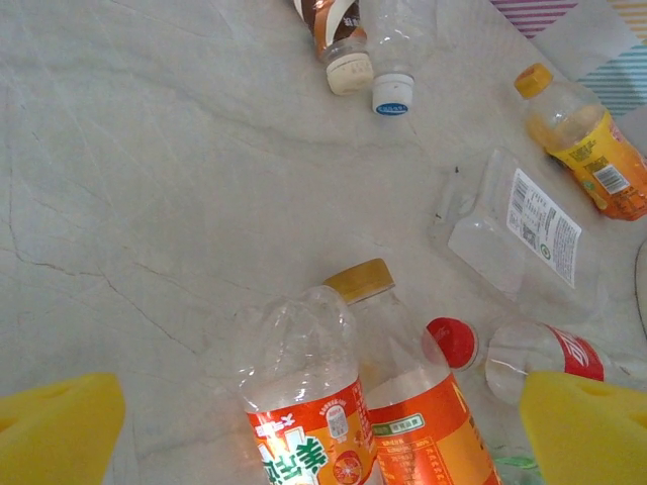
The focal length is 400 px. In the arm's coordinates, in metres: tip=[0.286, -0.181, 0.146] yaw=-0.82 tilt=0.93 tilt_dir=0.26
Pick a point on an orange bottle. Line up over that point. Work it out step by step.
Orange bottle: pixel (569, 121)
Going straight down, the gripper lands at: (182, 387)
Error right in the picture ~ 0.335 m
Error up in the picture ~ 0.244 m
Picture right, in the arm's axes = (cos(yaw), sin(yaw)) = (cos(-0.82), sin(-0.82)) = (0.682, -0.731)
Picture up, in the arm's axes = (-sin(yaw), cos(yaw)) = (0.731, 0.682)
Move = error right * picture right + error up * picture up = 0.335 * (0.682, -0.731) + 0.244 * (0.731, 0.682) = (0.407, -0.078) m
New position = tip + move = (0.286, -0.181) + (0.407, -0.078) = (0.693, -0.259) m
Distance to move = sqrt(0.407**2 + (-0.078)**2) = 0.414 m
Lined up already (within 0.02 m)? 0.414 >= 0.02, so no
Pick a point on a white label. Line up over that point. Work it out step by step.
White label: pixel (538, 221)
Going straight down, the gripper lands at: (182, 387)
Error right in the picture ~ 0.237 m
Error up in the picture ~ 0.116 m
Picture right, in the arm's axes = (cos(yaw), sin(yaw)) = (cos(-0.82), sin(-0.82)) = (0.682, -0.731)
Picture up, in the arm's axes = (-sin(yaw), cos(yaw)) = (0.731, 0.682)
Move = error right * picture right + error up * picture up = 0.237 * (0.682, -0.731) + 0.116 * (0.731, 0.682) = (0.246, -0.094) m
New position = tip + move = (0.286, -0.181) + (0.246, -0.094) = (0.532, -0.275) m
Distance to move = sqrt(0.246**2 + (-0.094)**2) = 0.263 m
Lined up already (within 0.02 m)? 0.263 >= 0.02, so no
